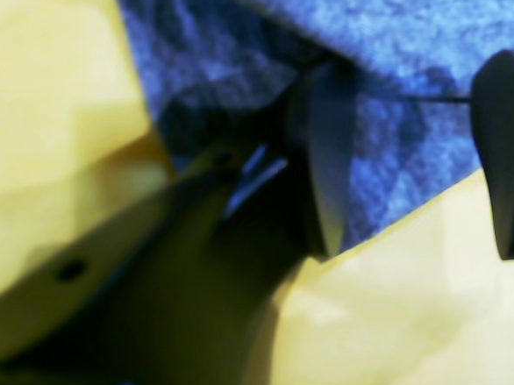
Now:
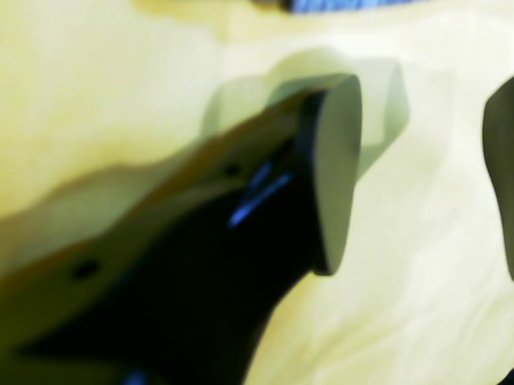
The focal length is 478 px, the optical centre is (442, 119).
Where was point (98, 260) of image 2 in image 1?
on the gripper
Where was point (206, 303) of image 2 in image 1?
on the gripper
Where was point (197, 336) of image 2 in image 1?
on the gripper
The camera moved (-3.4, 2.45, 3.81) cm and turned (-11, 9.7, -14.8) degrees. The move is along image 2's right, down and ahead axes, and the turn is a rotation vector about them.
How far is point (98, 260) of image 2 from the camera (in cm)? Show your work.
Same point in image 1: it moves with the camera, so can't triangulate
Estimated depth ≈ 5.9 cm
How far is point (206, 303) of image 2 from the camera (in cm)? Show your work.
Same point in image 1: it moves with the camera, so can't triangulate
Estimated depth ≈ 7.0 cm
